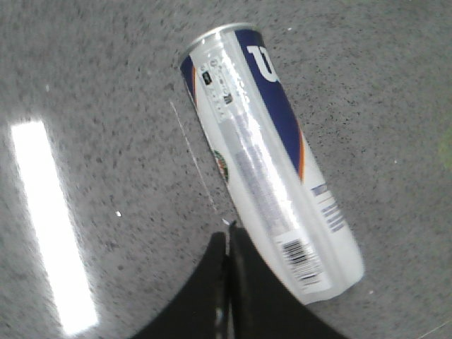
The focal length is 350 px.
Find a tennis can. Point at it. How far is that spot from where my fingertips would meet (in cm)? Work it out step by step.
Where the fingertips would meet: pixel (232, 256), depth ≈ 11.7 cm
Tennis can: pixel (294, 222), depth ≈ 24.7 cm
Forward = object depth - fingertip depth = 24.7 - 11.7 = 13.0 cm
Right of the fingertips ≈ 4.7 cm
Down from the fingertips ≈ 1.1 cm
Total distance = sqrt(forward^2 + right^2 + down^2) = sqrt(13.0^2 + 4.7^2 + 1.1^2) = 13.9 cm
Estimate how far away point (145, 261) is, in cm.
27.4
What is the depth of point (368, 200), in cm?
34.3
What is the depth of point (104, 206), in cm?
27.6
